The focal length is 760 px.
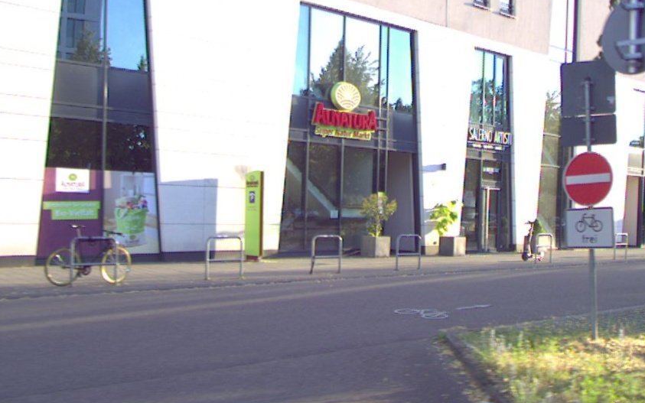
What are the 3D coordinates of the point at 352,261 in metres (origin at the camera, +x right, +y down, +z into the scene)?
(0.74, 1.48, 19.34)

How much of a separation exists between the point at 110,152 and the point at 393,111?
965 cm

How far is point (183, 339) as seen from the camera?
867 centimetres

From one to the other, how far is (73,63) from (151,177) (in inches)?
120

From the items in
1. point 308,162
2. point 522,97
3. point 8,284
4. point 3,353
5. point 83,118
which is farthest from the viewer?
point 522,97

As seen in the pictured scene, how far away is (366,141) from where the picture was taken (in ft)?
74.8

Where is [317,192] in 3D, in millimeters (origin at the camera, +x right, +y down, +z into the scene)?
(-171, -254, 21900)

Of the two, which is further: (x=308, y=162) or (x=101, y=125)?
(x=308, y=162)

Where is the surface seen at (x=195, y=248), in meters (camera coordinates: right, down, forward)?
(-3.14, 1.11, 18.53)

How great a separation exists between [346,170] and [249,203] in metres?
5.70

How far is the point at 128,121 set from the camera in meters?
17.5

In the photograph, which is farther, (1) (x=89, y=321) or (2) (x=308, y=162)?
(2) (x=308, y=162)

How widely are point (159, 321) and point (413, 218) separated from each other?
53.8 ft

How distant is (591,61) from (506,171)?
6.28 m

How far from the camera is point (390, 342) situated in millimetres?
9020

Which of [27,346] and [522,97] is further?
[522,97]

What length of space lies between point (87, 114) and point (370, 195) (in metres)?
8.92

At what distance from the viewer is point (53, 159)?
53.4 feet

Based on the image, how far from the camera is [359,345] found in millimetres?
8755

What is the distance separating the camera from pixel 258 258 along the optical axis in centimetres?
1907

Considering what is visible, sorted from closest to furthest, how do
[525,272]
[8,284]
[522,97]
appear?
[8,284] < [525,272] < [522,97]

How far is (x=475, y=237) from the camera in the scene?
98.8 ft

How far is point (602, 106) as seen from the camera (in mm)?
32135
